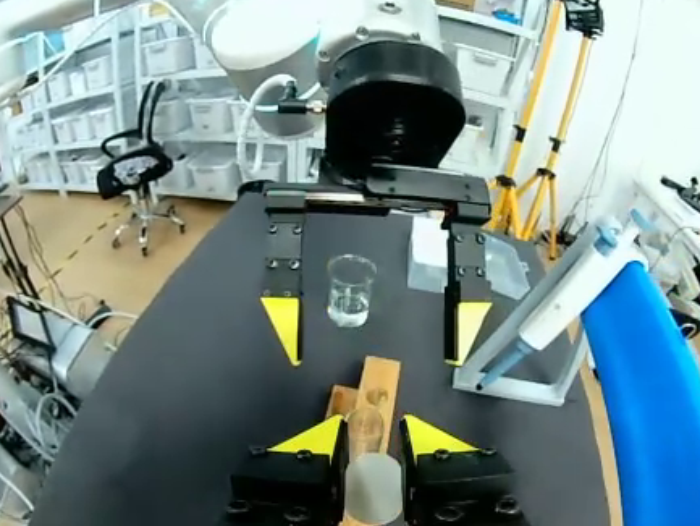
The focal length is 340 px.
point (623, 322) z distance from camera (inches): 7.1
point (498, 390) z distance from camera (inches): 15.3
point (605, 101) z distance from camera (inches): 65.2
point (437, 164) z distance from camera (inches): 7.7
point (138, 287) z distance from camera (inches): 62.3
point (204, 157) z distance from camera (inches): 82.6
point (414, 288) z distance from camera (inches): 21.9
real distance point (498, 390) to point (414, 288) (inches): 8.8
